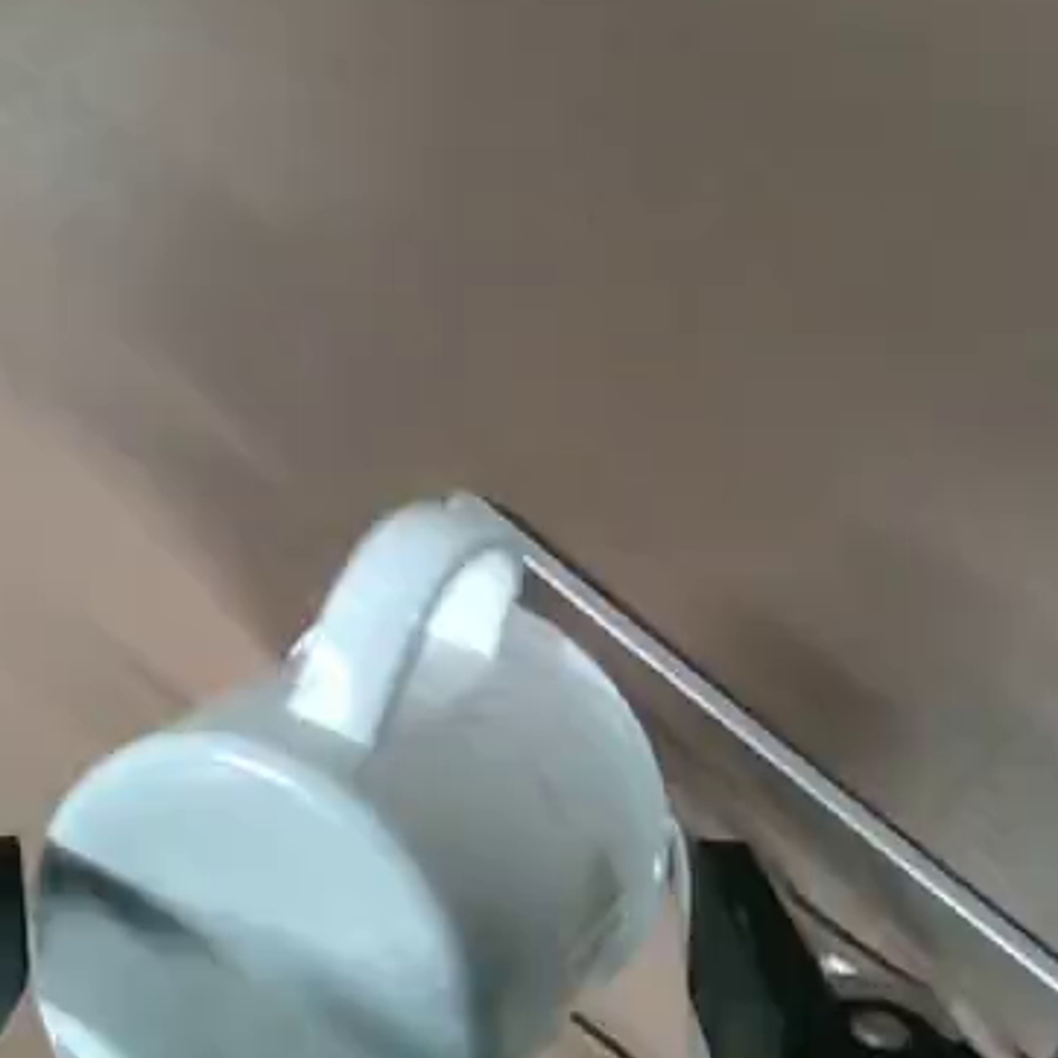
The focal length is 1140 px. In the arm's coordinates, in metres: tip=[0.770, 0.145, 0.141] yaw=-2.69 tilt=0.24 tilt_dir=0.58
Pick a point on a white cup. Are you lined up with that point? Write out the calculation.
White cup: pixel (360, 872)
Going straight down, the gripper lands at: (363, 857)
Offset right in the image ≈ 0.005 m
Offset up in the image ≈ 0.006 m
Image right, in the arm's axes = (cos(yaw), sin(yaw)) = (cos(-2.69), sin(-2.69)) = (-0.900, -0.436)
Image up, in the arm's axes = (-sin(yaw), cos(yaw)) = (0.436, -0.900)
Move = offset right × image right + offset up × image up = 0.005 × (-0.900, -0.436) + 0.006 × (0.436, -0.900) = (-0.002, -0.008) m
New position = tip + move = (0.770, 0.145) + (-0.002, -0.008) = (0.768, 0.137) m
Distance to move = √((-0.002)² + (-0.008)²) = 0.008 m
Lined up (within 0.02 m)? 0.008 < 0.02, so yes
